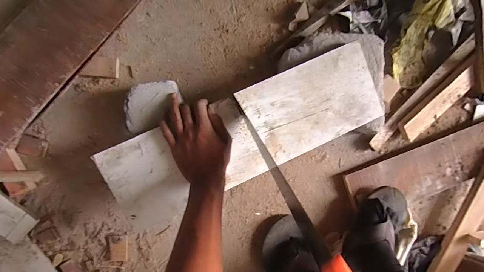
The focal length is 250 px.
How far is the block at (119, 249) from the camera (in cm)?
49.1
